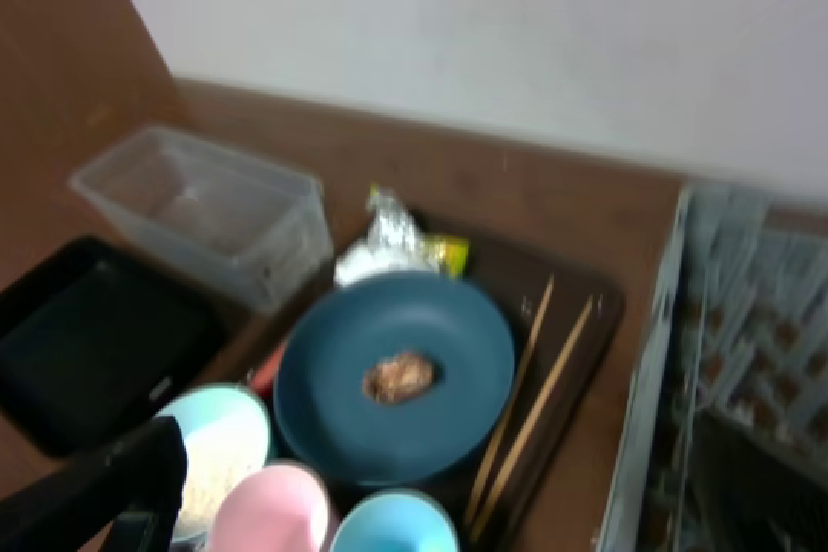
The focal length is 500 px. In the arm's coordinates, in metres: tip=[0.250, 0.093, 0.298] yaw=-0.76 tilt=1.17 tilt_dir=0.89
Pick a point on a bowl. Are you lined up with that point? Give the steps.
Bowl: pixel (397, 522)
Spot straight below the gripper: below the picture
Offset right in the picture ~ -0.064 m
Offset up in the picture ~ 0.054 m
Picture right, in the arm's axes = (cos(yaw), sin(yaw)) = (cos(-0.76), sin(-0.76)) = (0.725, -0.689)
Picture up, in the arm's axes = (-sin(yaw), cos(yaw)) = (0.689, 0.725)
Move = offset right * picture right + offset up * picture up = -0.064 * (0.725, -0.689) + 0.054 * (0.689, 0.725) = (-0.009, 0.083) m
New position = tip + move = (0.250, 0.093) + (-0.009, 0.083) = (0.241, 0.176) m
Length of the move = sqrt((-0.009)**2 + 0.083**2) = 0.083 m
Lined up (within 0.02 m)? 0.083 >= 0.02, so no
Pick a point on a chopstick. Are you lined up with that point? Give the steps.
Chopstick: pixel (584, 315)
Spot straight below the gripper: below the picture
Offset right in the picture ~ 0.088 m
Offset up in the picture ~ 0.252 m
Picture right, in the arm's axes = (cos(yaw), sin(yaw)) = (cos(-0.76), sin(-0.76)) = (0.725, -0.689)
Picture up, in the arm's axes = (-sin(yaw), cos(yaw)) = (0.689, 0.725)
Move = offset right * picture right + offset up * picture up = 0.088 * (0.725, -0.689) + 0.252 * (0.689, 0.725) = (0.237, 0.122) m
New position = tip + move = (0.250, 0.093) + (0.237, 0.122) = (0.487, 0.215) m
Length of the move = sqrt(0.237**2 + 0.122**2) = 0.267 m
Lined up (within 0.02 m)? 0.267 >= 0.02, so no
